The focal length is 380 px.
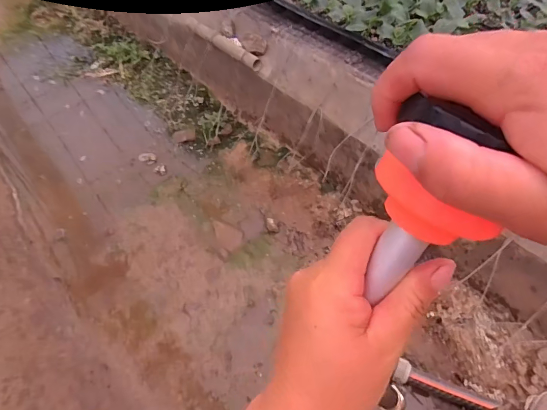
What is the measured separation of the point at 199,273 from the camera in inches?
32.52

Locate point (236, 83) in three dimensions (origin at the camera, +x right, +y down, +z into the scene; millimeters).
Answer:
(-107, -346, 1069)

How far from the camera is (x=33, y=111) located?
1.255 m

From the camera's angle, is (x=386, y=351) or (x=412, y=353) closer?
(x=386, y=351)

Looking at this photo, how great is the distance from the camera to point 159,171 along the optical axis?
103.5cm

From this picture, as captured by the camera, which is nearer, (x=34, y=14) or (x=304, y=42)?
(x=304, y=42)

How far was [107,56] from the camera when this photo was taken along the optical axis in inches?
55.42

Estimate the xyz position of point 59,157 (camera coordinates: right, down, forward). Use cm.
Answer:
(-62.0, -13.8, 108.7)

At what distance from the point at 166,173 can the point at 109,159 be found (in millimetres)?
188

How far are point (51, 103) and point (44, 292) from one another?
757 millimetres

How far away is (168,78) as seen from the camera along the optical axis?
130.2cm

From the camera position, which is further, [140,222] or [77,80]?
[77,80]

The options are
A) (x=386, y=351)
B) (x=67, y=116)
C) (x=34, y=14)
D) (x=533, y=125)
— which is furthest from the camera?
(x=34, y=14)

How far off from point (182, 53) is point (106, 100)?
301 mm

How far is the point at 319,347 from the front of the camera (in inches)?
6.77

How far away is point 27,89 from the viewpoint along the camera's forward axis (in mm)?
1333

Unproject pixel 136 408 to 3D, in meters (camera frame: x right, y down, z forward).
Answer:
(-0.240, 0.356, 0.656)

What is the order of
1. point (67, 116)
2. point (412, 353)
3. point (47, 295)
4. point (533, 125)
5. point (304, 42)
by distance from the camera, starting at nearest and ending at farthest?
1. point (533, 125)
2. point (412, 353)
3. point (47, 295)
4. point (304, 42)
5. point (67, 116)

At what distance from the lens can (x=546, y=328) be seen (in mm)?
666

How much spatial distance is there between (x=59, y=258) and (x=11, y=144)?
0.503 meters

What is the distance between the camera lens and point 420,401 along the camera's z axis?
0.655 meters

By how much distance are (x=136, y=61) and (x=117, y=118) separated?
28.3cm

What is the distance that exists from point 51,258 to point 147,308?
28.7cm
